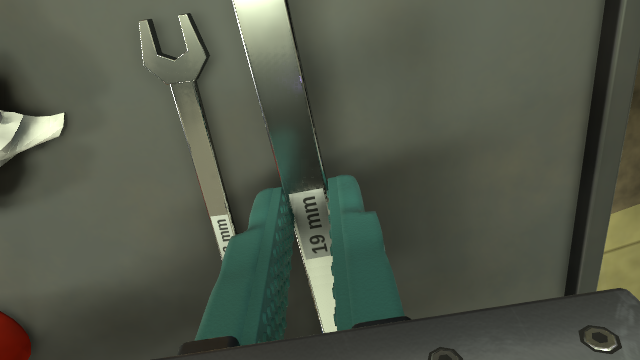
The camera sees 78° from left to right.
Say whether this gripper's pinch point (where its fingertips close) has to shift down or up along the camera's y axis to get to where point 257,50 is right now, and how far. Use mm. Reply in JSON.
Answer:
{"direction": "up", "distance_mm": 50}

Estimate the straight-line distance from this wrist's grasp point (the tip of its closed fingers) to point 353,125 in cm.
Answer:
5.8

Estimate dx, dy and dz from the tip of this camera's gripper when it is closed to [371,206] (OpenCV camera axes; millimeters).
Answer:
(31, 5, 61)

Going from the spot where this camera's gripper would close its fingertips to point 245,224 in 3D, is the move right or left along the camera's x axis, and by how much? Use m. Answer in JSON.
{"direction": "left", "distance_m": 0.037}

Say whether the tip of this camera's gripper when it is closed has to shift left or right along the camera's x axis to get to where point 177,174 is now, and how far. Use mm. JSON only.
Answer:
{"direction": "left", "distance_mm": 69}

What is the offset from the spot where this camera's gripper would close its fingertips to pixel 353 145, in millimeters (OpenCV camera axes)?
(20, -26, 46)

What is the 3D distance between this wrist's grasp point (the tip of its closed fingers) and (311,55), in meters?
0.070

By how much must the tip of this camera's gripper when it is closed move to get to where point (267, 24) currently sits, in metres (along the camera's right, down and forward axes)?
(-0.012, -0.056, -0.032)

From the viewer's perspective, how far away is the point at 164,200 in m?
0.210

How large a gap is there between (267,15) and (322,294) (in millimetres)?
109

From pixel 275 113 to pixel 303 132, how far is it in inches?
0.45

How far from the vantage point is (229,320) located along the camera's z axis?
0.089m

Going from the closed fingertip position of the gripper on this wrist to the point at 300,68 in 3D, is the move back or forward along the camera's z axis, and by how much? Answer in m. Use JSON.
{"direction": "back", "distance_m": 0.026}

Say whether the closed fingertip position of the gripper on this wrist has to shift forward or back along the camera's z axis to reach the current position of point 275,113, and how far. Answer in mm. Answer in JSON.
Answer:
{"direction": "back", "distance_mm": 20}

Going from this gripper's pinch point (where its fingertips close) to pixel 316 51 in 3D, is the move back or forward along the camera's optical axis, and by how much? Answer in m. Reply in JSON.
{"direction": "forward", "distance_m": 0.026}

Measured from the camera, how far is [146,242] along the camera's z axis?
0.728ft

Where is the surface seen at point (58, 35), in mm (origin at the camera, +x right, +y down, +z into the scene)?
(-114, -63, 174)

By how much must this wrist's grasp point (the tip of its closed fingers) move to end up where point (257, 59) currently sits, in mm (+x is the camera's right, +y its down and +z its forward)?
(-16, -47, -27)

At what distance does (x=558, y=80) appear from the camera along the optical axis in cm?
18.5
